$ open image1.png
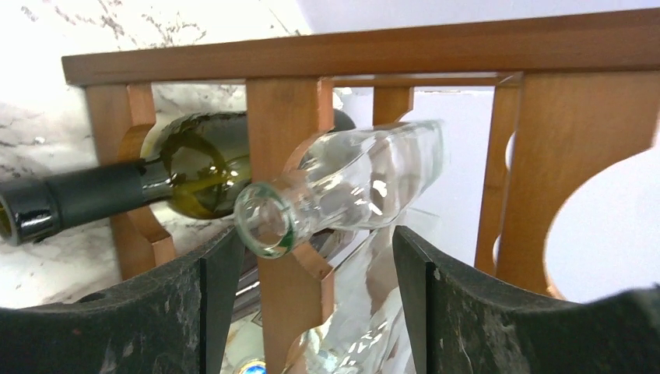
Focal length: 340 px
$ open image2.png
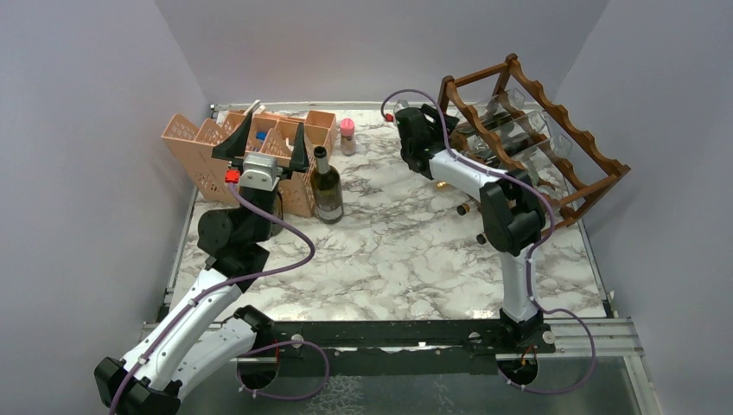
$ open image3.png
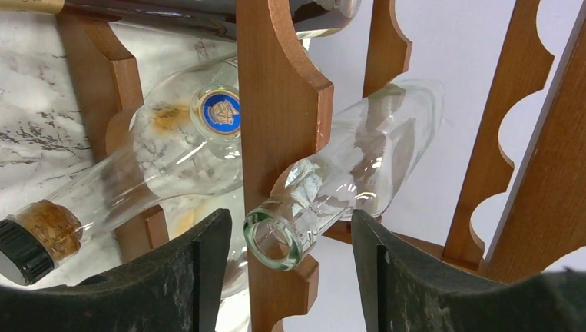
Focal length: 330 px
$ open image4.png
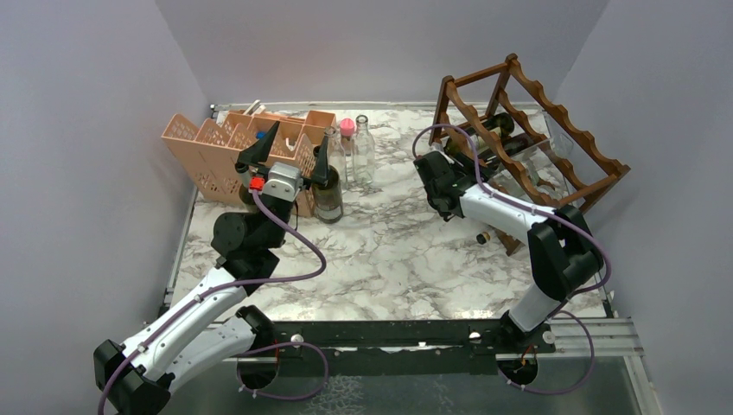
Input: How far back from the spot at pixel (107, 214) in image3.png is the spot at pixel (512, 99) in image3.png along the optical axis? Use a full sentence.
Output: The depth of the spot at pixel (512, 99) in image3.png exceeds that of the spot at pixel (107, 214) in image3.png by 0.105 m.
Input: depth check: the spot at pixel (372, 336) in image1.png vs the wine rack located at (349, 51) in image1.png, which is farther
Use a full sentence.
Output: As for the spot at pixel (372, 336) in image1.png and the wine rack located at (349, 51) in image1.png, the farther away is the spot at pixel (372, 336) in image1.png.
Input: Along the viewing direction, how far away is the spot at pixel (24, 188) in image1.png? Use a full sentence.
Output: As far as I can tell, the spot at pixel (24, 188) in image1.png is 0.144 m from the camera.
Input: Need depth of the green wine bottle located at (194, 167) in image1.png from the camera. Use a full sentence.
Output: Looking through the camera, the green wine bottle located at (194, 167) in image1.png is about 0.209 m away.
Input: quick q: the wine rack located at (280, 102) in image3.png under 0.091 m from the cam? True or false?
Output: False.
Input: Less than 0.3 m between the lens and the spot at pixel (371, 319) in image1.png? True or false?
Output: True.
